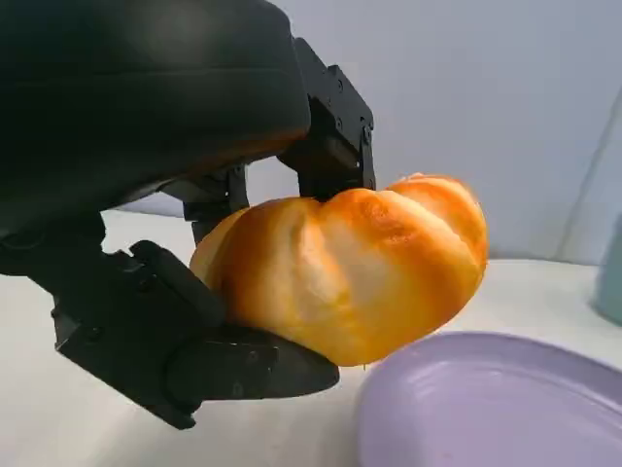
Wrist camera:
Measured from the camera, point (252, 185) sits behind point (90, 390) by 23.8 cm.
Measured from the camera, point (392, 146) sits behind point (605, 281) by 7.8 cm.
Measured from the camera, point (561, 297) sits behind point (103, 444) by 18.8 cm.
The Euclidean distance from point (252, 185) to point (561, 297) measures 34.9 cm.
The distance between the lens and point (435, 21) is 36.0 cm.
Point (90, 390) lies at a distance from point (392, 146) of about 34.4 cm.
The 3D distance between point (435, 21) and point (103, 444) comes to 41.5 cm.
